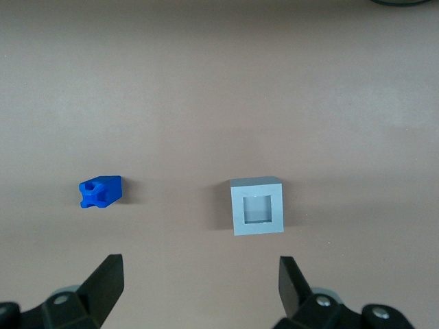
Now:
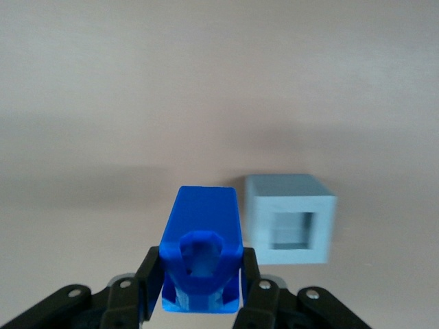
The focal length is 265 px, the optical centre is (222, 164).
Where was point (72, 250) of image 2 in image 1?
[113, 242]
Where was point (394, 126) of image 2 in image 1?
[326, 138]
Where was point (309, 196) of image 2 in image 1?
[264, 184]
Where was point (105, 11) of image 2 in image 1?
[135, 86]
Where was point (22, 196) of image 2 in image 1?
hidden
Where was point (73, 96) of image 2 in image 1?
[116, 136]
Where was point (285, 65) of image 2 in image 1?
[246, 106]
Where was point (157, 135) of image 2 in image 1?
[168, 157]
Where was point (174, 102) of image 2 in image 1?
[178, 135]
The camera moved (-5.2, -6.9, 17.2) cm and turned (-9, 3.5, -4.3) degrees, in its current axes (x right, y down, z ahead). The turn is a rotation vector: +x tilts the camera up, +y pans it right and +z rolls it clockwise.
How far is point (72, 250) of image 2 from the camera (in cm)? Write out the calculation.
Same point in image 1: (113, 242)
Lens distortion: small
Corrected for the turn = (113, 242) rotated by (9, -3.5, 4.3) degrees = (93, 191)
Disparity in y = 191 - 250 = -59 px
Pixels from centre = 191 - 164 = 27 px
Depth = (focal length * move down - pixels from centre * move ahead) / disparity = (265 * (-6.9) - 27 * 17.2) / (-59) = (-1828.5 - 464.4) / (-59) = -2292.9 / (-59) = 38.9 cm
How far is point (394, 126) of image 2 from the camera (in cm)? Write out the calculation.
Same point in image 1: (326, 138)
Lens distortion: small
Corrected for the turn = (326, 138) rotated by (9, -3.5, 4.3) degrees = (313, 103)
Disparity in x = 313 - 394 = -81 px
Pixels from centre = 313 - 222 = 91 px
Depth = (focal length * move right - pixels from centre * move ahead) / disparity = (265 * (-5.2) - 91 * 17.2) / (-81) = (-1378 - 1565.2) / (-81) = -2943.2 / (-81) = 36.3 cm
